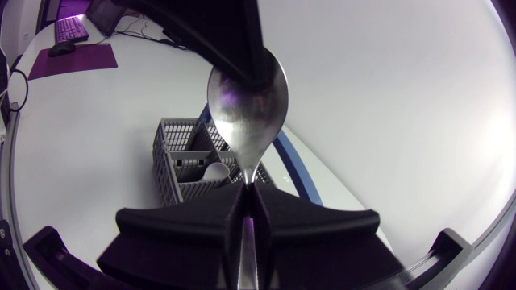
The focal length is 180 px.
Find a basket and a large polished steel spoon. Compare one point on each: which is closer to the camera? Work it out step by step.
Basket: at (190, 146), depth ≈ 32.1 cm
Large polished steel spoon: at (247, 112), depth ≈ 10.3 cm
Depths: 10.3 < 32.1
Closer to the camera: large polished steel spoon
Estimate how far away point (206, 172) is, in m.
0.244
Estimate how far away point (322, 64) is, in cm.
63.3
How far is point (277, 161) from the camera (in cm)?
54.2
